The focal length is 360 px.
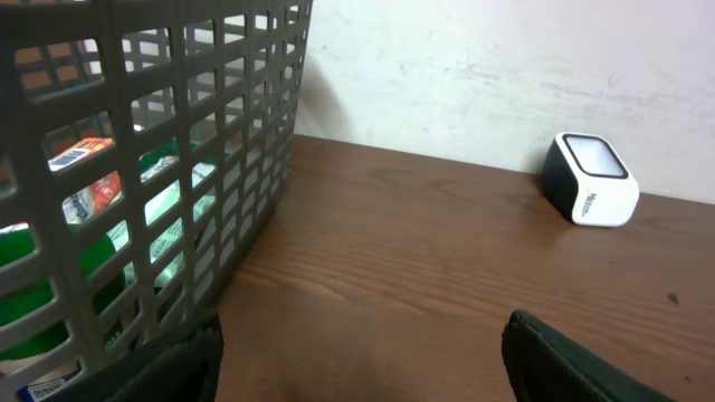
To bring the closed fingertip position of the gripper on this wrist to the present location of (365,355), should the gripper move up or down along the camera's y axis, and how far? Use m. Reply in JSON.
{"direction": "down", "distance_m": 0.083}

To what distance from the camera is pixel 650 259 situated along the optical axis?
1.417 feet

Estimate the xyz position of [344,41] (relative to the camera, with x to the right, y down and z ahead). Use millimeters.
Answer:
(-23, -236, 535)

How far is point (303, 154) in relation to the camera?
0.555m

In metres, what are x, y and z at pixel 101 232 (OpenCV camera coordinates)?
(-0.097, 0.012, 0.135)

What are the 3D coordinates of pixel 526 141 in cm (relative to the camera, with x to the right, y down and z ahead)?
(26.7, -9.6, 58.1)

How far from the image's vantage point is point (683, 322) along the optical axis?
1.138 feet

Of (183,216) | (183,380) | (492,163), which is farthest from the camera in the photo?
(492,163)

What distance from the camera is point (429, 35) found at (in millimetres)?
515

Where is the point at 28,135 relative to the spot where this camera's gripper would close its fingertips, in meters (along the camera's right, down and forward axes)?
(-0.090, -0.052, 0.004)

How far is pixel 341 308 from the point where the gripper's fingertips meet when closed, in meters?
0.221

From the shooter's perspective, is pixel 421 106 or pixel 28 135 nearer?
pixel 28 135

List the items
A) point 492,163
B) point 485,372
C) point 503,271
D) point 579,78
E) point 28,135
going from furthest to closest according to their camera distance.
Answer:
point 492,163, point 579,78, point 503,271, point 485,372, point 28,135

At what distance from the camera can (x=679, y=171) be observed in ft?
1.866

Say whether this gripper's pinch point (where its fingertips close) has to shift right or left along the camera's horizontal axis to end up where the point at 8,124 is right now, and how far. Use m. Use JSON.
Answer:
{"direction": "left", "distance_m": 0.090}

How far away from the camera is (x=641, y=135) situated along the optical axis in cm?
54.8

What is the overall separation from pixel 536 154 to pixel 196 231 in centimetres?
54.5

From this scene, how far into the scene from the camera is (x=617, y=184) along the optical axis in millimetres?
458

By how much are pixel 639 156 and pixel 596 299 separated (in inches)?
13.26

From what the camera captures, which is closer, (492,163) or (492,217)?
(492,217)

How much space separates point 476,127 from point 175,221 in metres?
0.499

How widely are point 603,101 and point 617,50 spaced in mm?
70

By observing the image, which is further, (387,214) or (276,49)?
(387,214)

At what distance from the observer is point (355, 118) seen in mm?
598

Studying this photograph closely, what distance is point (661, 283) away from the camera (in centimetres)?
39.4

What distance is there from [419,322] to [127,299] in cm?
21.9

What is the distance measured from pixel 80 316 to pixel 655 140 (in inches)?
27.81
